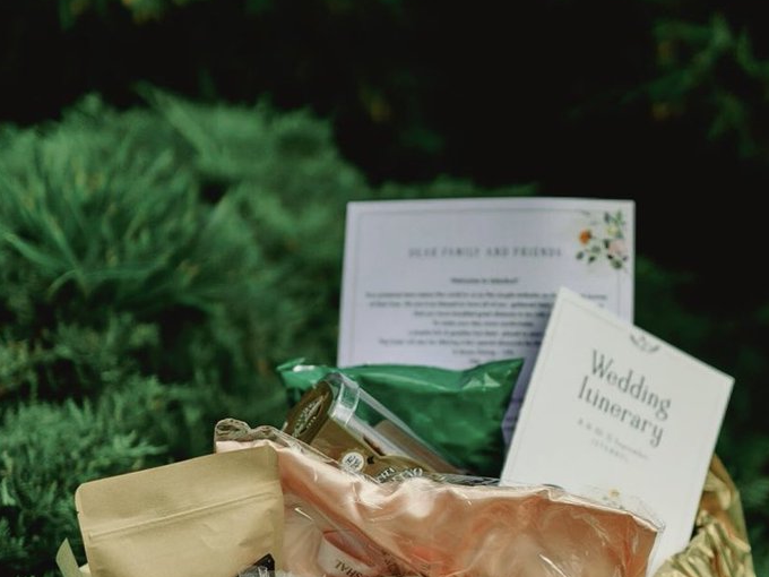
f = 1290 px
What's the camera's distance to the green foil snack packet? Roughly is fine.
76 cm
